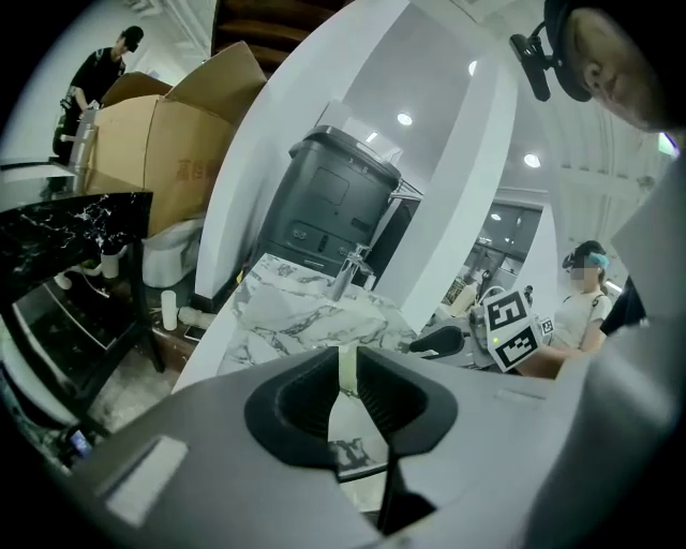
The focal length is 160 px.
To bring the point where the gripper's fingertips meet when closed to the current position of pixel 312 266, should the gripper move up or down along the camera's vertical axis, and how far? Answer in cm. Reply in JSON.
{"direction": "up", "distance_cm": 7.9}

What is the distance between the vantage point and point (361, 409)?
29.7 centimetres

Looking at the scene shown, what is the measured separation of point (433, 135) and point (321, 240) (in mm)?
4249

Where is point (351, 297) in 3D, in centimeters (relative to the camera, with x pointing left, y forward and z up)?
(-2.4, 51.7, -8.3)

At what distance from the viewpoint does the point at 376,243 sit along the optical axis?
113.3 cm

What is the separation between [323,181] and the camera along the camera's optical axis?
638mm

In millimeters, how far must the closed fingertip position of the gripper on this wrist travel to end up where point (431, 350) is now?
235

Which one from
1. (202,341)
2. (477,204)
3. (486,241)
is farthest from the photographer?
(486,241)

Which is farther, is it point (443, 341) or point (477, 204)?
point (477, 204)

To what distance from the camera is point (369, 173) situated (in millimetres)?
677

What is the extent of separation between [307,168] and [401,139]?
4247 millimetres

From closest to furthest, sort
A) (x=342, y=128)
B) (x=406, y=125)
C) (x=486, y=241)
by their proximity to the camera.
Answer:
(x=342, y=128), (x=406, y=125), (x=486, y=241)

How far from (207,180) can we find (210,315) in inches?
24.77

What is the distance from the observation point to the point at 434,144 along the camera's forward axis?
2993 mm

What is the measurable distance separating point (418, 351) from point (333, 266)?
601 millimetres

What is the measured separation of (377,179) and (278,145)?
0.56 m

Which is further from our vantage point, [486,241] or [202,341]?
[486,241]

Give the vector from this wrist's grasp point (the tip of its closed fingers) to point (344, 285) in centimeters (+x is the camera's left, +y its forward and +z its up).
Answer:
(0.6, 33.2, 1.5)

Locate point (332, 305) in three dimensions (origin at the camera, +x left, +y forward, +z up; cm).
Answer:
(2.9, 42.8, -8.9)

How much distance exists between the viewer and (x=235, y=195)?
533mm

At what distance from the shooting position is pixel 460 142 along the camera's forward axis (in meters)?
0.54

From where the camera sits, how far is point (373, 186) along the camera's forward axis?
71.1 cm

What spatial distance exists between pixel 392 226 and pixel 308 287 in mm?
808

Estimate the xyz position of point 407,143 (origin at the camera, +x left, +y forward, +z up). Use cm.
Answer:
(-162.3, 330.4, 326.5)

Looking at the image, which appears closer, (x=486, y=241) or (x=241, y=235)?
(x=241, y=235)

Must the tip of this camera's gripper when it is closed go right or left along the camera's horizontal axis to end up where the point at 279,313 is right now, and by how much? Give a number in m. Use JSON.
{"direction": "left", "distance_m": 0.175}

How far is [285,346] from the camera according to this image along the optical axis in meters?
0.38
